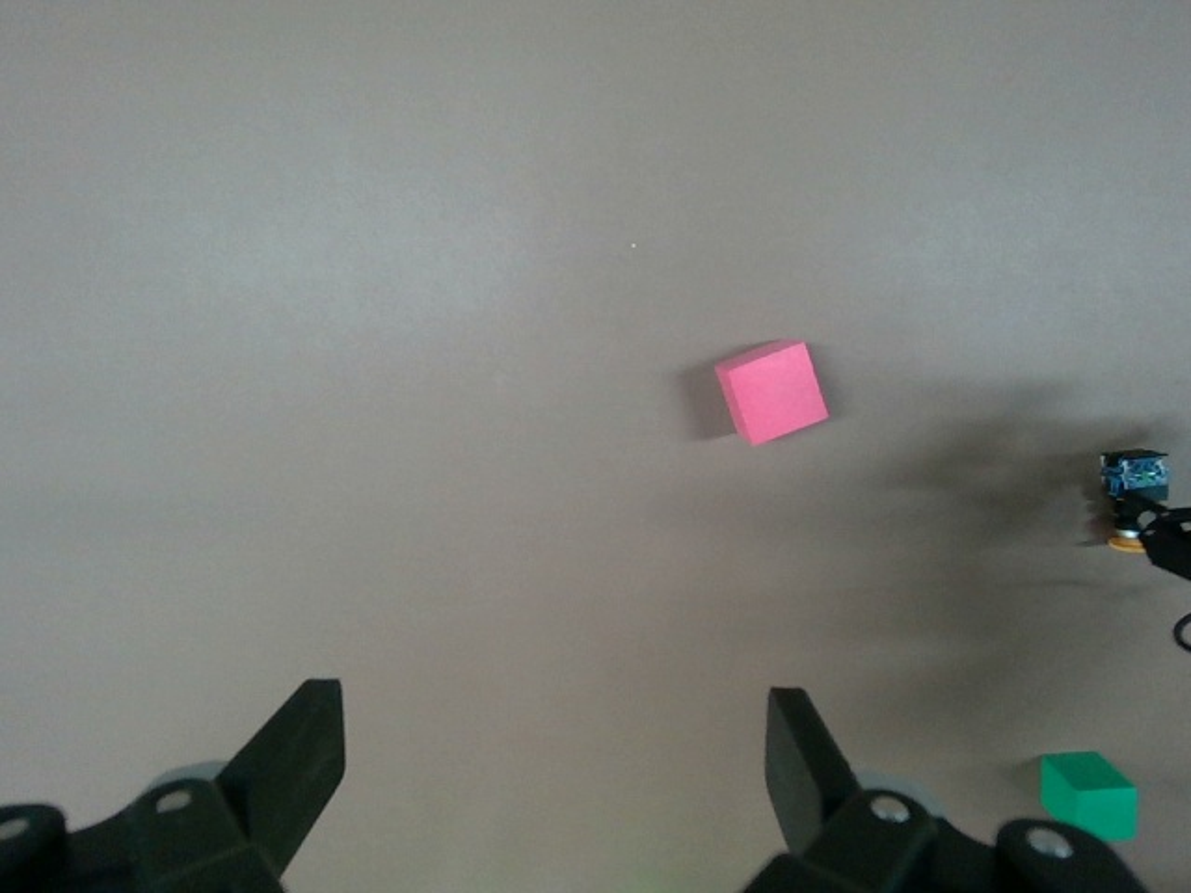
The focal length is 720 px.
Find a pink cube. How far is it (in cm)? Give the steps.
Pixel: (771, 386)
Edge pixels: (730, 405), (816, 375)
Size in the image = √((816 - 730)² + (405 - 375)²) = 91 px
Actual size ≈ 6.5 cm
Depth = focal length · actual size / size in the image = 720 · 6.5 / 91 = 51.4 cm
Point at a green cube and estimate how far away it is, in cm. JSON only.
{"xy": [1089, 795], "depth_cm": 59.8}
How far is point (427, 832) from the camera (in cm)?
66.1
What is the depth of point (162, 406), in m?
0.586
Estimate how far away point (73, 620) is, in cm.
62.3
